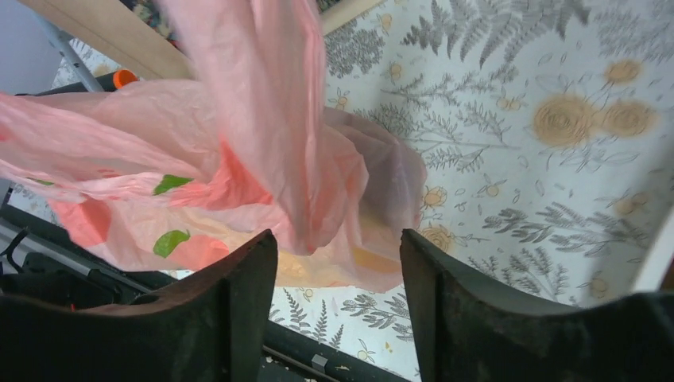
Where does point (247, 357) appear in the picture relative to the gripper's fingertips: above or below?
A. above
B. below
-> B
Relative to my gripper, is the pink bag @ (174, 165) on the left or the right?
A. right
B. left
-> B
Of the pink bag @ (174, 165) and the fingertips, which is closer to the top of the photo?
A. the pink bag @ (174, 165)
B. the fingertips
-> A
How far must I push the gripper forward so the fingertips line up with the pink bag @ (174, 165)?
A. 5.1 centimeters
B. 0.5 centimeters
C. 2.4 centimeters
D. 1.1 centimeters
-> A
